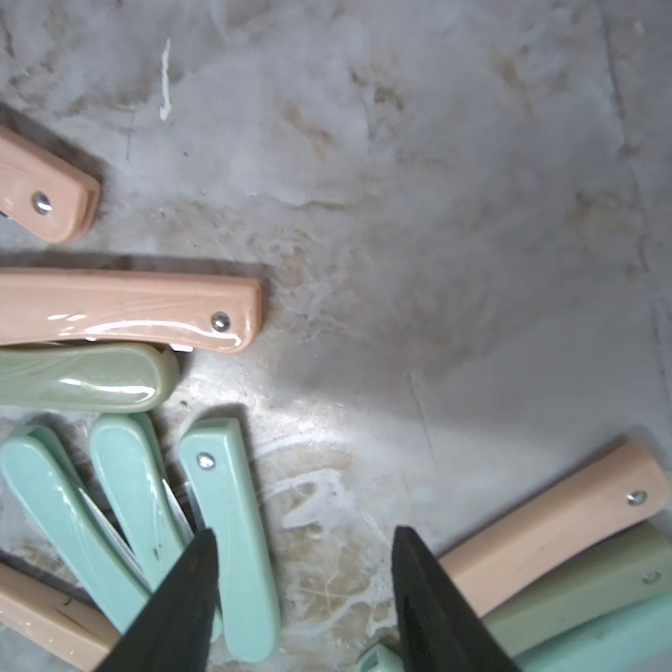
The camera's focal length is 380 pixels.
Suppose a toss meant for the mint knife at 231,524 hit the pink knife at 557,518 instead. Did it go wide to the right or left of the target, as seen by the camera?
1: right
2: left
1
If a vertical line swept across the image from right to left, which would it hit last: the pink knife at 557,518 or the mint knife at 231,524?
1: the mint knife
2: the pink knife
1
